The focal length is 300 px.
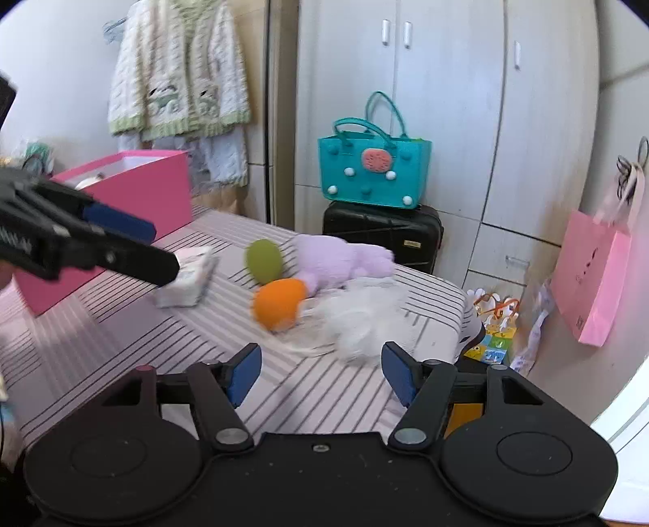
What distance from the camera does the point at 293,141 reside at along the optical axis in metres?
1.27

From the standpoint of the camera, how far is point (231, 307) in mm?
270

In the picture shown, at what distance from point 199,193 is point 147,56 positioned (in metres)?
0.63

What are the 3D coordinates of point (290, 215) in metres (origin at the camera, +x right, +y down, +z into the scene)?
(-0.140, -0.320, 1.431)

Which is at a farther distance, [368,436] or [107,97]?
[107,97]

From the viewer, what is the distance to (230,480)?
4.3cm

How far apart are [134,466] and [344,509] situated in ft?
0.12

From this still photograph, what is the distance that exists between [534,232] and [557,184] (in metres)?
0.19

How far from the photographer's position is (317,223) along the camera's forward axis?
3.834 ft

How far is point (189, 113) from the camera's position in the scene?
90.9 centimetres

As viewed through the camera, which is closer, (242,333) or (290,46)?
(242,333)

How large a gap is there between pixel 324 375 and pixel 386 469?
168 mm

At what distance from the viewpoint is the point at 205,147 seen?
1.17 meters

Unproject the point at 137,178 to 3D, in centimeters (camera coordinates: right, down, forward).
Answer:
(-22.7, -12.8, 31.4)

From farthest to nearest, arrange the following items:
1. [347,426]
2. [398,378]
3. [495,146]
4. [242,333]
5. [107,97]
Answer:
[107,97] > [495,146] > [242,333] > [347,426] > [398,378]

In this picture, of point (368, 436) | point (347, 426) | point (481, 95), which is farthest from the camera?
point (481, 95)

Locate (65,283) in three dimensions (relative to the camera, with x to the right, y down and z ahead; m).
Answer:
(-0.292, 0.002, 0.256)

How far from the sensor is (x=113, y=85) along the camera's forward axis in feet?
2.22

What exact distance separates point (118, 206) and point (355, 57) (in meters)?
0.89

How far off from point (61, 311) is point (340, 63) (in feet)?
3.36

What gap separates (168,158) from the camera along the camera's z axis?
347 mm

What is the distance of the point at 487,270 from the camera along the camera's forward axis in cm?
97.7

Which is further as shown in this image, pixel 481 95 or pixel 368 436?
pixel 481 95
